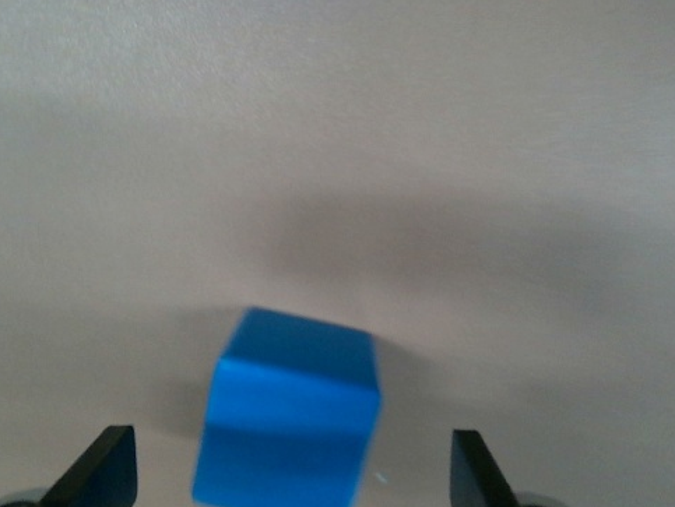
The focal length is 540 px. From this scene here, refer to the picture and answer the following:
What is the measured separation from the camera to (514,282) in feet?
0.645

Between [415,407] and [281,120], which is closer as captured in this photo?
[281,120]

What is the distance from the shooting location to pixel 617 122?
0.185 meters

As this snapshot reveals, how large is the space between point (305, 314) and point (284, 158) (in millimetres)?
57

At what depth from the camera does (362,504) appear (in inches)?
8.52

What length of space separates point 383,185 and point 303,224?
0.031 m

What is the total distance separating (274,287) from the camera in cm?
19.8

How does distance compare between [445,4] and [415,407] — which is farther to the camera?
[415,407]

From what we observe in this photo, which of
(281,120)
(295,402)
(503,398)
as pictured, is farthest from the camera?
(503,398)

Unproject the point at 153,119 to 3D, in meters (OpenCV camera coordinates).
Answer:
(-0.064, -0.046, 0.186)

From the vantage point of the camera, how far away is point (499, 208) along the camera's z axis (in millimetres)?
191

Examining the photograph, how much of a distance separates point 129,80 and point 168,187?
1.52 inches

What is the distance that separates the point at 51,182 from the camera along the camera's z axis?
19.1 cm

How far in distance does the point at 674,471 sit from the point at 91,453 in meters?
0.211

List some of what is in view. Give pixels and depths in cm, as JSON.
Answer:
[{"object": "blue block", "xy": [287, 437], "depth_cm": 16.2}]

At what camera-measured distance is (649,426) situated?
208 mm

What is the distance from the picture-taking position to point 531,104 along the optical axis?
0.602ft

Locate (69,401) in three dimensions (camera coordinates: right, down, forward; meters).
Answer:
(-0.104, 0.057, 0.208)
